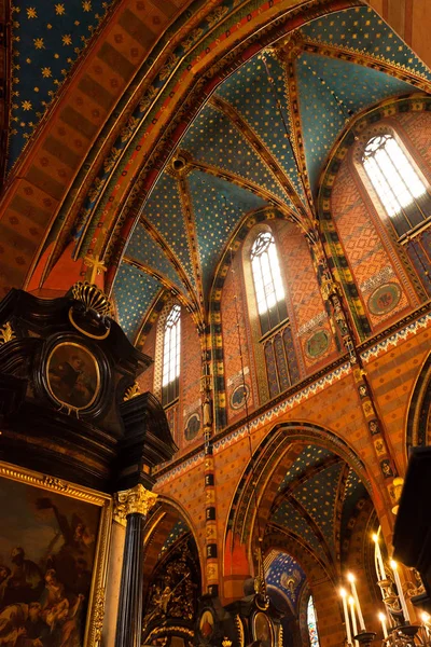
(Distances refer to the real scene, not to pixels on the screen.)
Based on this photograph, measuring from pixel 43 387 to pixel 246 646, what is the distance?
6.18 meters

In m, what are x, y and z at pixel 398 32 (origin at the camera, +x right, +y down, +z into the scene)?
(0.99, -1.58, 2.80)

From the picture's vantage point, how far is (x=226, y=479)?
10633 mm

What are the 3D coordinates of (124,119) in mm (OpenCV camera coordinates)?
(-1394, -3126, 7867)

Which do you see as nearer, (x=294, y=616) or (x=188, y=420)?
(x=188, y=420)

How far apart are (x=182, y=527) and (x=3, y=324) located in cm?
946

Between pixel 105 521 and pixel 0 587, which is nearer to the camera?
pixel 0 587

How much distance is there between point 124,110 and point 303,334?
18.7ft

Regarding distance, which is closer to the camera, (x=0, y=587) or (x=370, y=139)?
(x=0, y=587)

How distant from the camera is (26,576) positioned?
452cm

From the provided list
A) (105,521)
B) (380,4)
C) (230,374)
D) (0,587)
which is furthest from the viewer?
(230,374)

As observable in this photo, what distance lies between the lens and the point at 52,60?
738 cm

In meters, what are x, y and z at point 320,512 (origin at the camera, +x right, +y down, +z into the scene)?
(2.59, 4.67, 12.68)

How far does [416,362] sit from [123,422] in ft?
15.7

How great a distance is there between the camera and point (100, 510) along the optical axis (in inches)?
213

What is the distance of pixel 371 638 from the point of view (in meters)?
3.87

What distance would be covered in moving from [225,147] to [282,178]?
180 cm

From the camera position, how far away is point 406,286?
9.14 metres

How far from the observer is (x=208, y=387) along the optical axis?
12508 mm

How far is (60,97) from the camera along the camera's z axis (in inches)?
293

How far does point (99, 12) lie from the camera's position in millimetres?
7258

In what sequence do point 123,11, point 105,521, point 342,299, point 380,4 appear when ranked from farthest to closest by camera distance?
point 342,299, point 123,11, point 105,521, point 380,4

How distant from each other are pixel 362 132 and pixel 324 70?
63.7 inches
